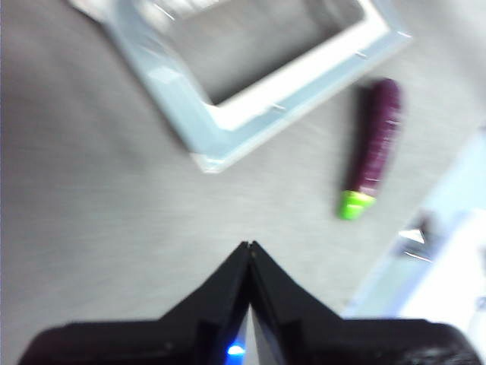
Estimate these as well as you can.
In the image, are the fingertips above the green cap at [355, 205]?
No.

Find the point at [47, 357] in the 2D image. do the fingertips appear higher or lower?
Higher.

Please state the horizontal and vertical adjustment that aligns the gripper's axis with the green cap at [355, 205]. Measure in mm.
Right by 105 millimetres, down by 71 millimetres.

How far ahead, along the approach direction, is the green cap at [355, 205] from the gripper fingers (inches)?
8.2 inches.

